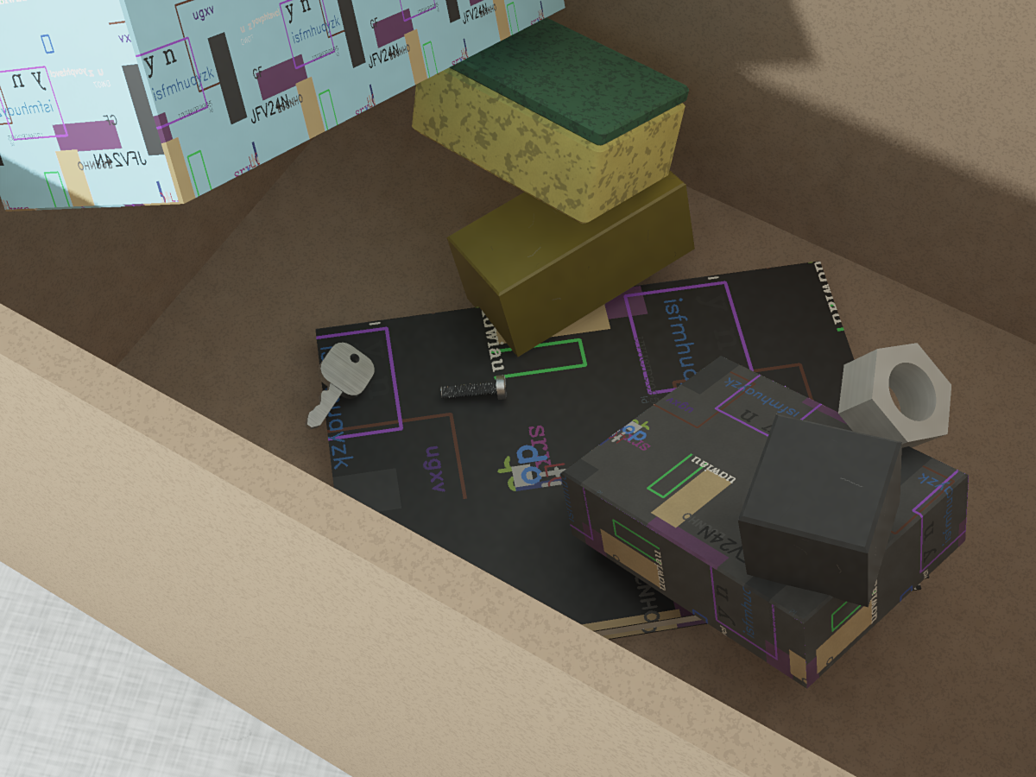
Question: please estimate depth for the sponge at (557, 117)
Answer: Close to 0.49 m.

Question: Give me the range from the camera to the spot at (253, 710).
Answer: Around 0.48 m.

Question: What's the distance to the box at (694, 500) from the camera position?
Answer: About 0.46 m.

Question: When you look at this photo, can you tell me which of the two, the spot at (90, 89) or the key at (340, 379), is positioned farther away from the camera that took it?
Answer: I think the key at (340, 379).

